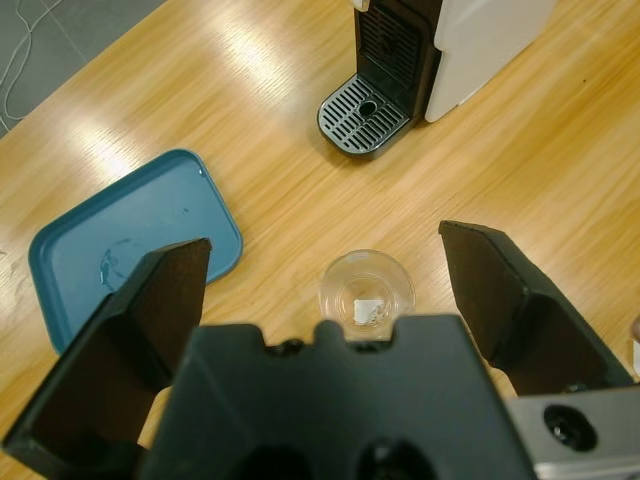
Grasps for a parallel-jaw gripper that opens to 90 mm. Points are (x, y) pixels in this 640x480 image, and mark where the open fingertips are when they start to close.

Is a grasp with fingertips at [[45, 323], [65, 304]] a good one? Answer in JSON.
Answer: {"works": true}

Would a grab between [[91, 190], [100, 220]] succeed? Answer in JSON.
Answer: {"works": true}

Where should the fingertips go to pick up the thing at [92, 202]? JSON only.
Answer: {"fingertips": [[114, 213], [115, 172]]}

